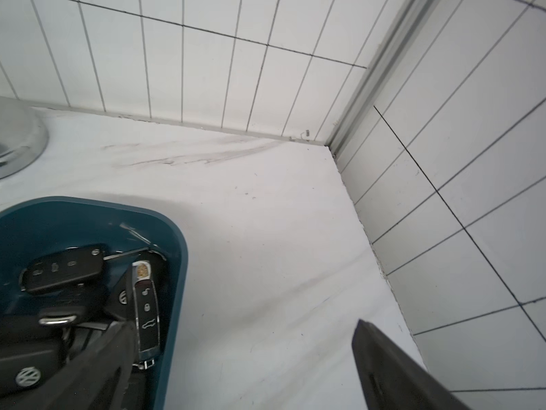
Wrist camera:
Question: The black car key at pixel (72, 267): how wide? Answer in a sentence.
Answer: I'd put it at 1.3 inches.

